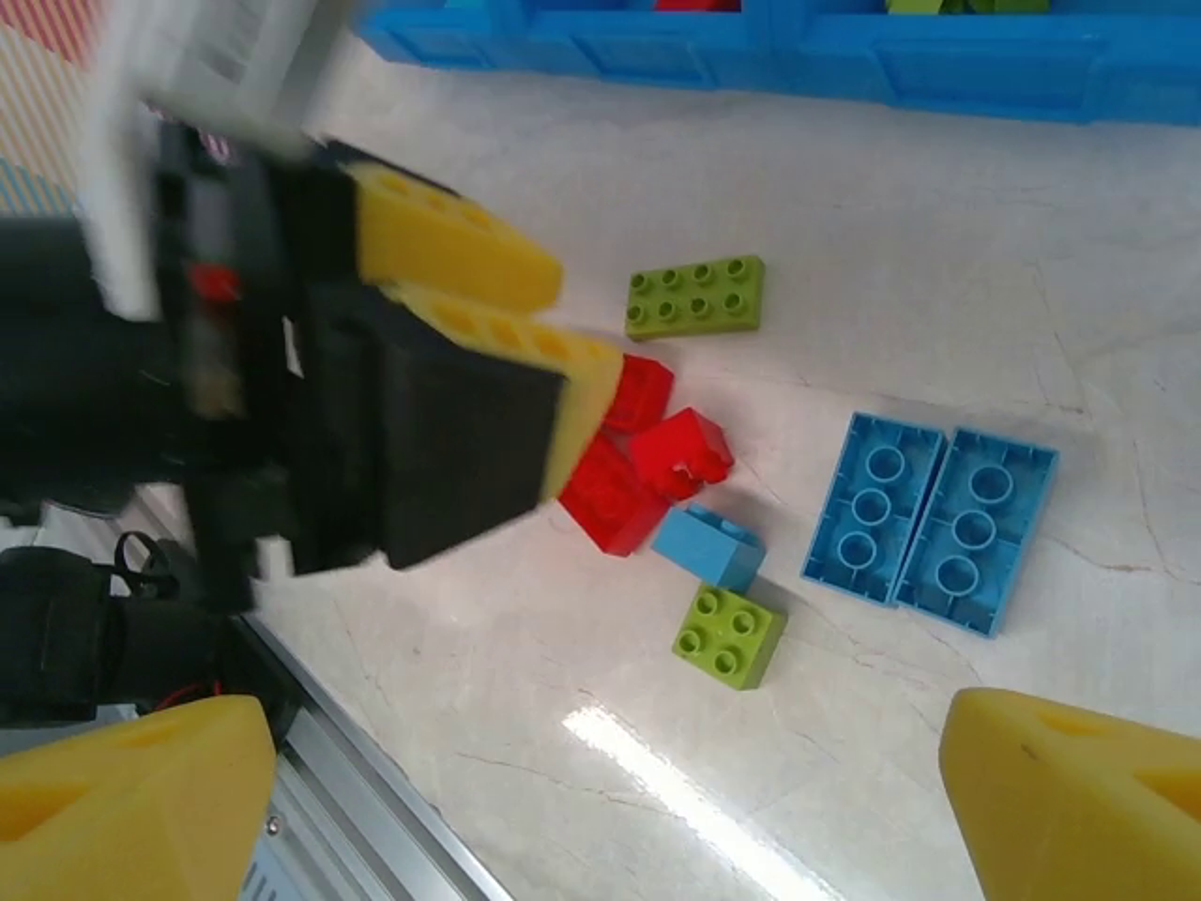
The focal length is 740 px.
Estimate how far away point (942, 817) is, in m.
0.24
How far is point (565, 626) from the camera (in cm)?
33.8
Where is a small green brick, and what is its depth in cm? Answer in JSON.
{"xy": [715, 295], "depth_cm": 32.7}
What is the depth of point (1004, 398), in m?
0.26
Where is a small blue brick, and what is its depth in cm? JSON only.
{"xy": [715, 549], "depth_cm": 27.5}
